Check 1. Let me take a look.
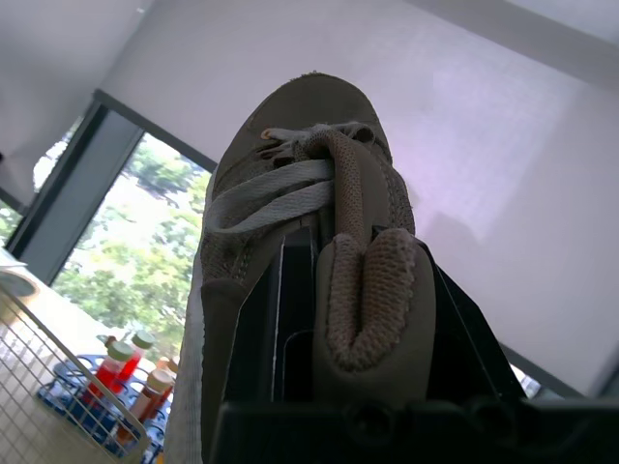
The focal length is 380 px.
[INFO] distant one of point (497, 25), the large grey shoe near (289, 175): point (497, 25)
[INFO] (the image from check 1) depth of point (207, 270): 113 mm
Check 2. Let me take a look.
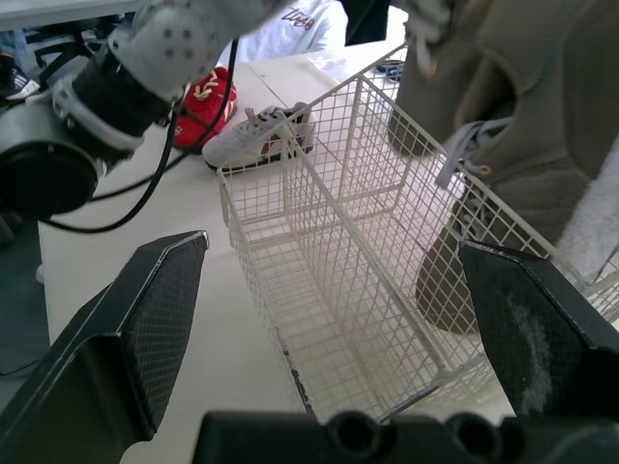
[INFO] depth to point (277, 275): 394 mm
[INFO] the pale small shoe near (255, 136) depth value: 489 mm
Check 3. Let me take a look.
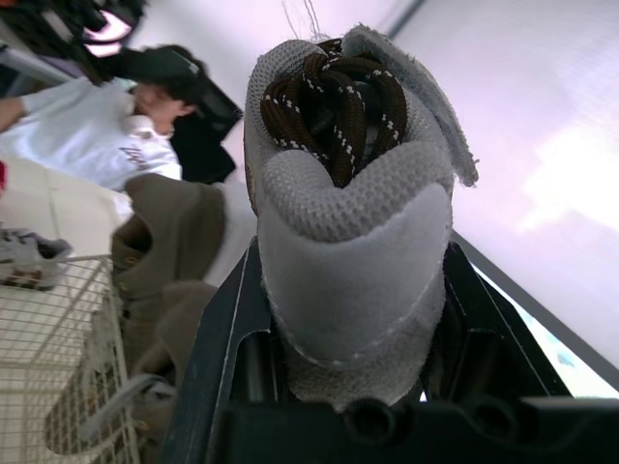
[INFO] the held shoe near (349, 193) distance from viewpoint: 57 mm
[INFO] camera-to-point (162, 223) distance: 280 mm
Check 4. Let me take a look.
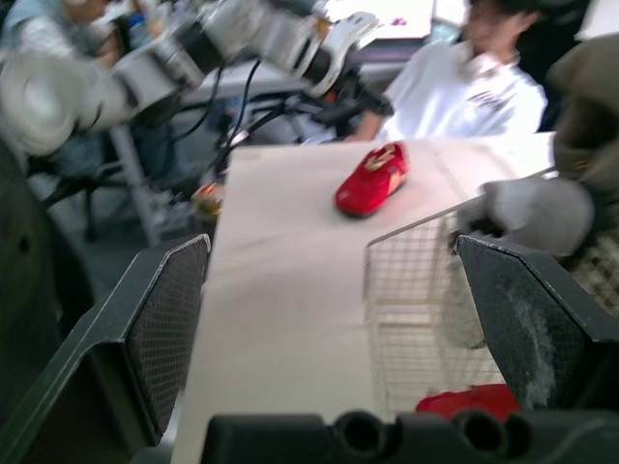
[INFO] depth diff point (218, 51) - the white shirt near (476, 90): -657 mm
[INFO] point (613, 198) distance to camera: 231 mm
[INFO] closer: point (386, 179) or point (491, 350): point (491, 350)
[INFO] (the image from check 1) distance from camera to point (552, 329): 806 mm
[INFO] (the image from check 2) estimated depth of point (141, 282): 68 mm
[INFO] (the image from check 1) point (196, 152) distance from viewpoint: 997 mm
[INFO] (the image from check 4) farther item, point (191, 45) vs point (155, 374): point (191, 45)
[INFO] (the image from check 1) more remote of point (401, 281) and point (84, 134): point (84, 134)
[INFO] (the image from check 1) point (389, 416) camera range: 51 mm
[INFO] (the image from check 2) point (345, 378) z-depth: 319 mm
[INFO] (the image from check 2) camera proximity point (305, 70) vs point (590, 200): point (590, 200)
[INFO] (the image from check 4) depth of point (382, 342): 385 mm
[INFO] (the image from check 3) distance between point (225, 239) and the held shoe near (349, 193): 248 mm
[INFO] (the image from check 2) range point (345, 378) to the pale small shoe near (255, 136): 316 mm
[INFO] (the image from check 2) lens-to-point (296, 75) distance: 706 mm
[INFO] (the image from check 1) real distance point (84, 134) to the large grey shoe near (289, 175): 1146 mm
